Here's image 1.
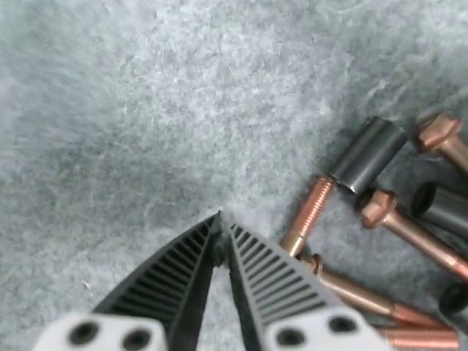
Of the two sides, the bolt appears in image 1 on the right.
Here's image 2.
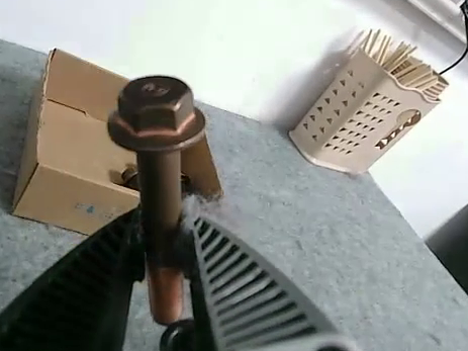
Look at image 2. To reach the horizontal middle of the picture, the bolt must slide right.
